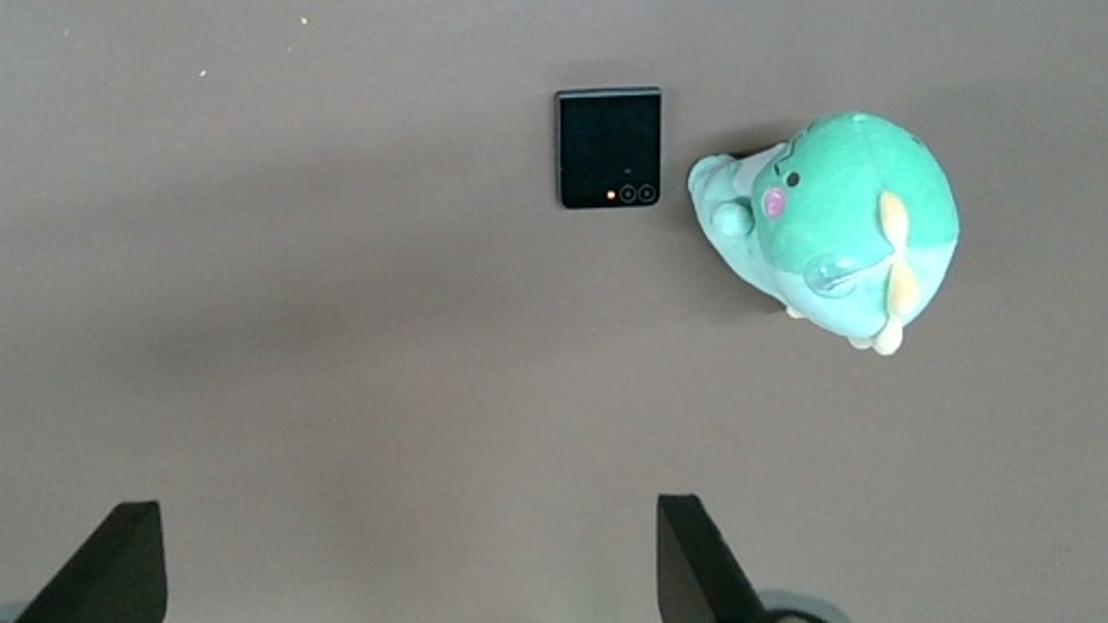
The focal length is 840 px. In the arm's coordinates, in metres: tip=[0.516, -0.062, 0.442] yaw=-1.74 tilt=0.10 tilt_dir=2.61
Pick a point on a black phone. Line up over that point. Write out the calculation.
Black phone: at (607, 128)
Spot straight below the gripper: (467, 160)
Gap right in the image ≈ 0.098 m
Gap up in the image ≈ 0.023 m
Image right, in the arm's axes = (cos(yaw), sin(yaw)) = (cos(-1.74), sin(-1.74)) = (-0.168, -0.986)
Image up, in the arm's axes = (-sin(yaw), cos(yaw)) = (0.986, -0.168)
Move = gap right · image right + gap up · image up = 0.098 · (-0.168, -0.986) + 0.023 · (0.986, -0.168) = (0.006, -0.100) m
Target = tip + move = (0.516, -0.062) + (0.006, -0.100) = (0.522, -0.162) m
Distance to move = √(0.006² + (-0.100)²) = 0.100 m
Lined up to begin with (within 0.02 m)? 0.100 ≥ 0.02, so no
